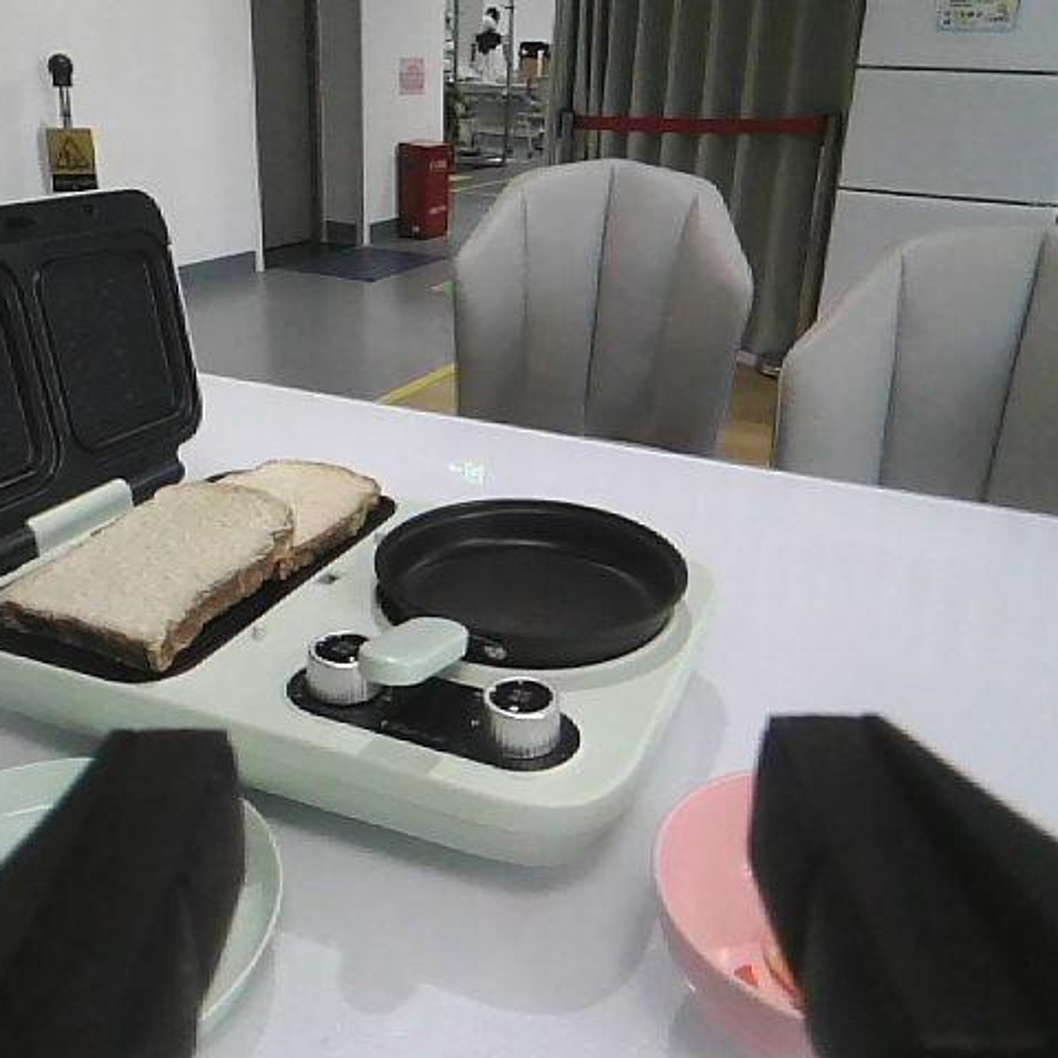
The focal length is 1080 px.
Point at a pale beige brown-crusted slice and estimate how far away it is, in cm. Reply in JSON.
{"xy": [133, 594], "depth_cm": 51.9}
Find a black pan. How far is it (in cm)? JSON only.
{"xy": [554, 585], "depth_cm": 58.8}
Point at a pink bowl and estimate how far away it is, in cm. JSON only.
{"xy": [710, 904], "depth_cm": 41.3}
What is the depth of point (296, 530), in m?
0.61
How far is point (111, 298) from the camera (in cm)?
66.3
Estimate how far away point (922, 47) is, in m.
2.81
